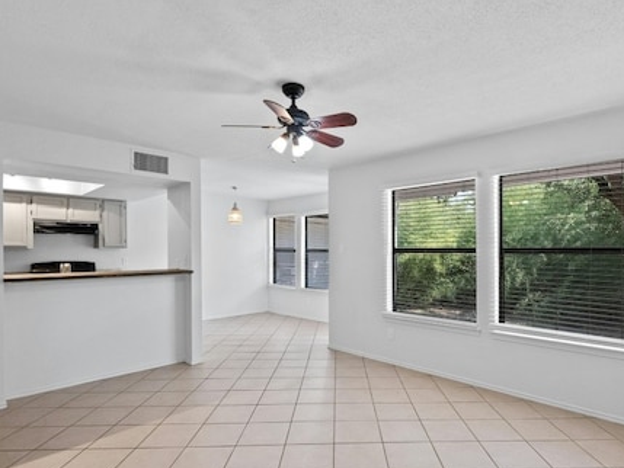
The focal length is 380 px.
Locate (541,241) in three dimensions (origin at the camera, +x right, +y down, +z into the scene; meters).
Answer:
(2.14, 0.08, 3.27)

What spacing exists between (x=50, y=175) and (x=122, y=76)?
7.68 ft

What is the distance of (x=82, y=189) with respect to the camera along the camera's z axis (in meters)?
6.13

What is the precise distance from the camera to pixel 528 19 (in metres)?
1.82

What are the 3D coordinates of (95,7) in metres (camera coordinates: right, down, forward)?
(-1.01, -1.07, 1.96)

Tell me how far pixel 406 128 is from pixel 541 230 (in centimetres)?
157

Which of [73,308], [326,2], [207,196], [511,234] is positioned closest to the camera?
[326,2]

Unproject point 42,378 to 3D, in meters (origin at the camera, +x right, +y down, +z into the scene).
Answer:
(-2.59, 1.43, 3.90)

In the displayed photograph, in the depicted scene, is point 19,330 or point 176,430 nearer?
point 176,430

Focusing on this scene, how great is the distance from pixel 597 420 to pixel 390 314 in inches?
87.5

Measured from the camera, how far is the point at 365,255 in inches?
188

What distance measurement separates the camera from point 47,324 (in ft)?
13.0

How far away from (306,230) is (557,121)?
5.31 meters

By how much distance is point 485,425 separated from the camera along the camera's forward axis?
2.79 metres

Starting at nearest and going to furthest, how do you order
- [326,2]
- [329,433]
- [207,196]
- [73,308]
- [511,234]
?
[326,2] → [329,433] → [511,234] → [73,308] → [207,196]

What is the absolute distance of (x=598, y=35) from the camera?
1919mm

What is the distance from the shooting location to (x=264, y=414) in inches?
124

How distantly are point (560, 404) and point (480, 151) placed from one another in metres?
2.46

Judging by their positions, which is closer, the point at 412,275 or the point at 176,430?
the point at 176,430

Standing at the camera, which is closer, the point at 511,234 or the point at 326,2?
the point at 326,2

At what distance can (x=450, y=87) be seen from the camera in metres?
2.62

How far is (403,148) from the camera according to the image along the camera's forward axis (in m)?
4.18

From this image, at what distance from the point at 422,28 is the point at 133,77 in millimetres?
1886
